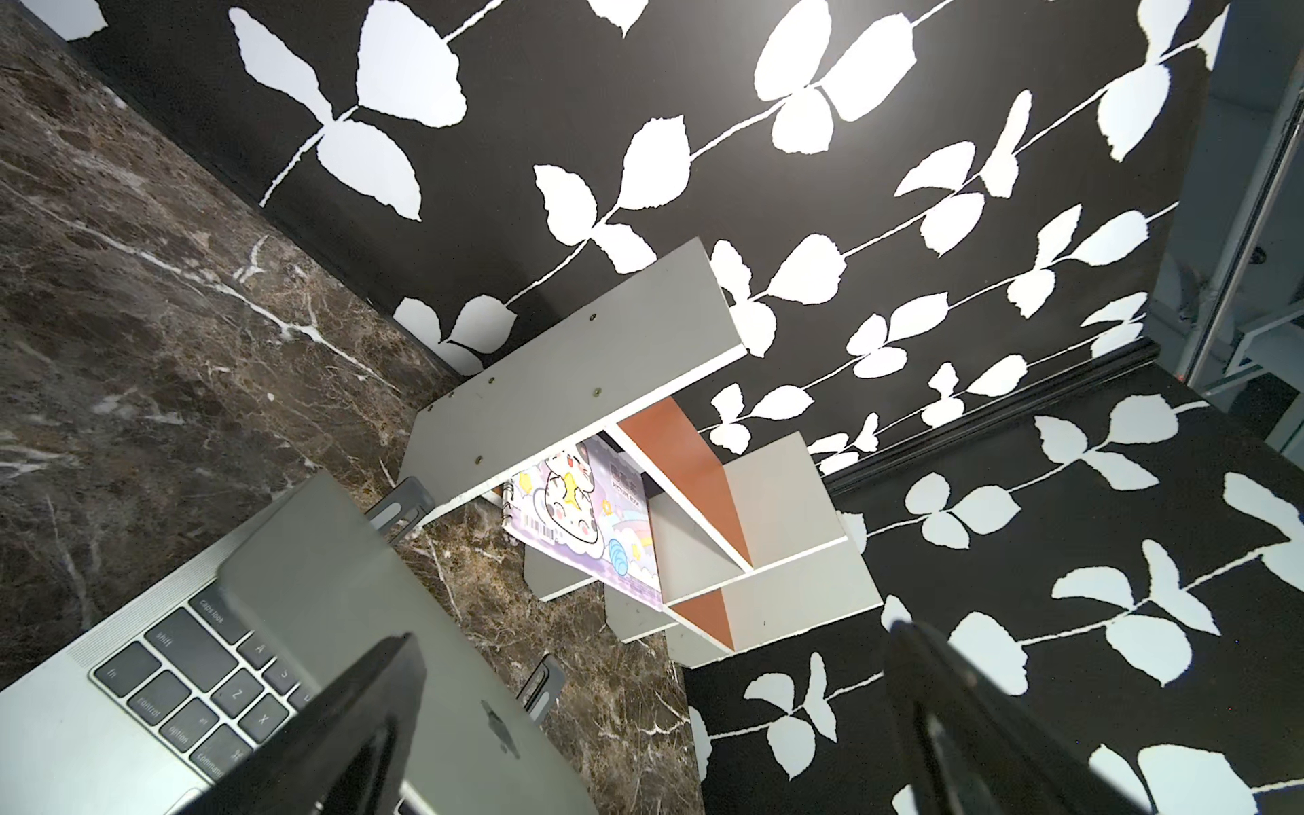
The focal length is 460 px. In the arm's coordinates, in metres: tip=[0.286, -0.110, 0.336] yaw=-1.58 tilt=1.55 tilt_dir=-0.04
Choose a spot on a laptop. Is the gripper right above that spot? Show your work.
Laptop: pixel (165, 694)
Where the gripper would land: below the image
Gap right in the image ≈ -0.005 m
Gap up in the image ≈ 0.072 m
Image right, in the arm's axes = (cos(yaw), sin(yaw)) = (cos(-1.58), sin(-1.58)) = (-0.009, -1.000)
Image up, in the arm's axes = (-sin(yaw), cos(yaw)) = (1.000, -0.009)
Move = gap right × image right + gap up × image up = -0.005 × (-0.009, -1.000) + 0.072 × (1.000, -0.009) = (0.072, 0.004) m
Goal = tip + move = (0.286, -0.110) + (0.072, 0.004) = (0.358, -0.106) m
Length of the move = √(0.072² + 0.004²) = 0.072 m
Lined up (within 0.02 m)? 0.072 ≥ 0.02, so no
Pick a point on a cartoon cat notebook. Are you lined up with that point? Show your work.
Cartoon cat notebook: pixel (572, 502)
Where the gripper would land: below the image
Gap right in the image ≈ 0.164 m
Gap up in the image ≈ 0.314 m
Image right, in the arm's axes = (cos(yaw), sin(yaw)) = (cos(-1.58), sin(-1.58)) = (-0.009, -1.000)
Image up, in the arm's axes = (-sin(yaw), cos(yaw)) = (1.000, -0.009)
Move = gap right × image right + gap up × image up = 0.164 × (-0.009, -1.000) + 0.314 × (1.000, -0.009) = (0.313, -0.167) m
Goal = tip + move = (0.286, -0.110) + (0.313, -0.167) = (0.599, -0.277) m
Length of the move = √(0.313² + (-0.167)²) = 0.355 m
Lined up (within 0.02 m)? 0.355 ≥ 0.02, so no
